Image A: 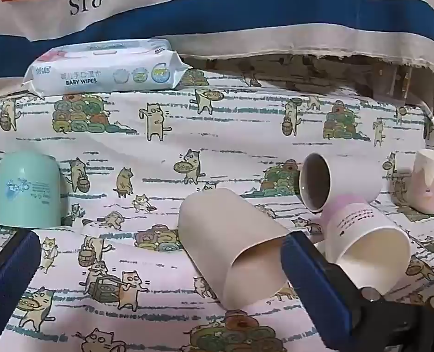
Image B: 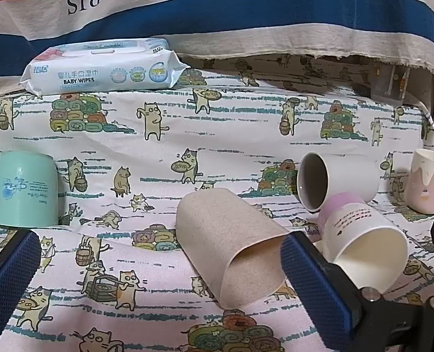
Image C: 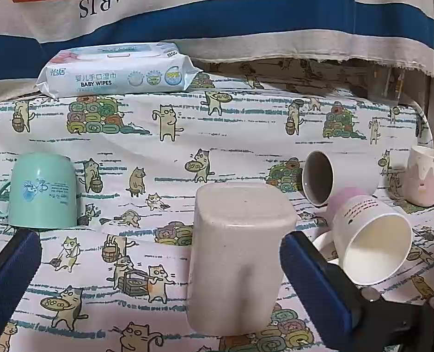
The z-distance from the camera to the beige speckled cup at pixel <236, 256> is 17.2 centimetres.
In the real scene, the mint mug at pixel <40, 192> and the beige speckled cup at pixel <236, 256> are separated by 23.5 centimetres, point to point.
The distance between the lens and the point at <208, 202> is 18.4 centimetres.
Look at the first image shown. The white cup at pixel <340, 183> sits 35.7 centimetres from the camera.
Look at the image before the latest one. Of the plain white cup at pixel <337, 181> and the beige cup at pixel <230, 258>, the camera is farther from the plain white cup.
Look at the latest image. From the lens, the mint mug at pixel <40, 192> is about 27.5 centimetres away.
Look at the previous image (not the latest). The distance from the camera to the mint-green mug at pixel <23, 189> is 26.5 centimetres.
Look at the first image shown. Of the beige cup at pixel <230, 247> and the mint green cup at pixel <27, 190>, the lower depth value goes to the beige cup.
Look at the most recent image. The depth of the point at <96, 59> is 32.4 centimetres.
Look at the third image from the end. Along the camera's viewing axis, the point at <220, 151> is 40.1 centimetres out.
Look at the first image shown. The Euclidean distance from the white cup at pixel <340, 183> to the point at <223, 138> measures 17.4 centimetres.
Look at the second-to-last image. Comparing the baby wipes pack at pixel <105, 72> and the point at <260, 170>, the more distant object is the point at <260, 170>.
